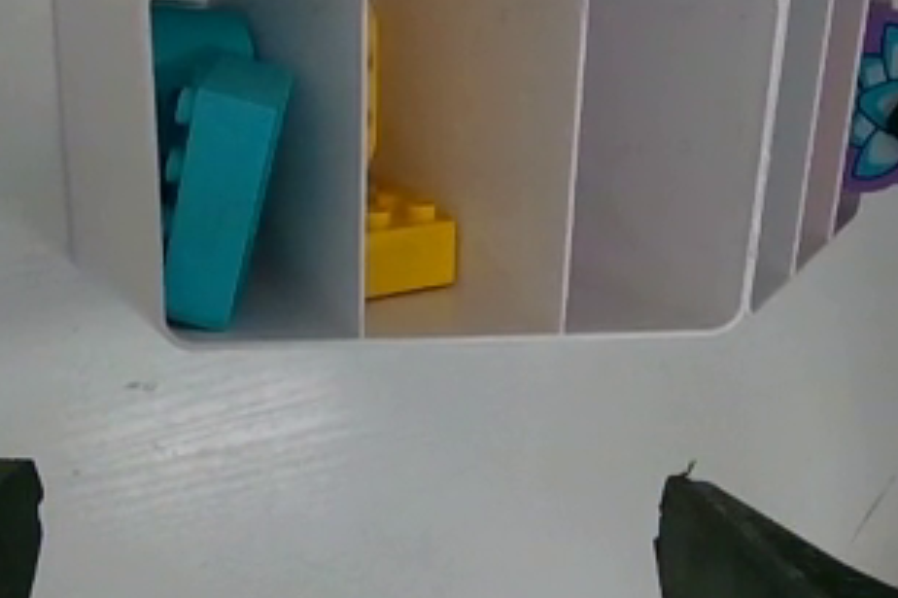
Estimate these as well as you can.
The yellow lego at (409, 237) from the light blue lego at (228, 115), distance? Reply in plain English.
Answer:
A straight line from the yellow lego at (409, 237) to the light blue lego at (228, 115) would be 7.6 cm long.
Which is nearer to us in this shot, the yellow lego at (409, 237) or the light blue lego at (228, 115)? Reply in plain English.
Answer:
Of the yellow lego at (409, 237) and the light blue lego at (228, 115), the lower depth value goes to the light blue lego.
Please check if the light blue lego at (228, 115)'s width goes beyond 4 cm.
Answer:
No
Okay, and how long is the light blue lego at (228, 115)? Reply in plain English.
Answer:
The longest visible dimension of the light blue lego at (228, 115) is 6.8 cm.
